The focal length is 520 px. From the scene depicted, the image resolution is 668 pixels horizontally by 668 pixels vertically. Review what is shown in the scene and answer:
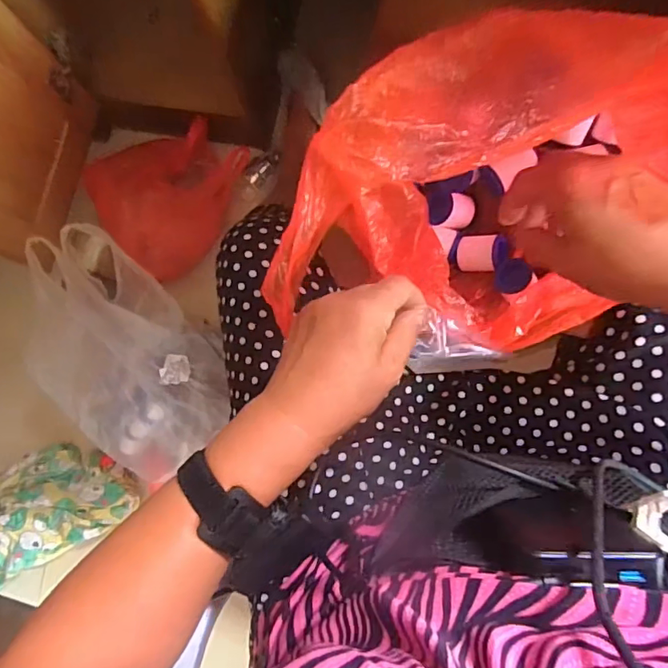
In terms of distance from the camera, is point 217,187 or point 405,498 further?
point 217,187

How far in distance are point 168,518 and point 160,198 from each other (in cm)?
68.7

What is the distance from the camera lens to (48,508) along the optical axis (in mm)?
923

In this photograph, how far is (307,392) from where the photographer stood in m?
0.308

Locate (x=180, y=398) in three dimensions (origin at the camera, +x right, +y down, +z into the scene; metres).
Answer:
(-0.219, 0.092, 0.716)

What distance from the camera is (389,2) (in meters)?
0.550

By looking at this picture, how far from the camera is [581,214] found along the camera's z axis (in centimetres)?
31.1

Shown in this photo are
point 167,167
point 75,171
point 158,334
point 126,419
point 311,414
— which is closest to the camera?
point 311,414

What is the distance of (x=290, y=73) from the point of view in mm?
894

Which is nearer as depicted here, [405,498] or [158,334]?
[405,498]

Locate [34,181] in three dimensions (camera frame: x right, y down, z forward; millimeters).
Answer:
(-495, -251, 830)

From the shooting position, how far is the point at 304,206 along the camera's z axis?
33.2cm

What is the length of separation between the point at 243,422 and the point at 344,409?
62mm

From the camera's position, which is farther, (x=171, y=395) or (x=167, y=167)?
(x=167, y=167)

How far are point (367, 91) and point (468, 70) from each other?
0.264 feet

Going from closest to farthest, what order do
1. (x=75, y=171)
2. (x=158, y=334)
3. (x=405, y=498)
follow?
1. (x=405, y=498)
2. (x=158, y=334)
3. (x=75, y=171)

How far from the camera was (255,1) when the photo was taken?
2.718 ft

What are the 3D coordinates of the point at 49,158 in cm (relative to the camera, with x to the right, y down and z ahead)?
(-48.2, -29.5, 85.4)

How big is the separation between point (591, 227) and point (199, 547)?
0.952 feet

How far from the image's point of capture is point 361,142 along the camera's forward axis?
1.032ft

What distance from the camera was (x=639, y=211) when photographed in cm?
30.0

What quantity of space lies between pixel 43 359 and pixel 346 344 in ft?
2.095

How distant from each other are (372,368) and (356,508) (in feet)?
0.481
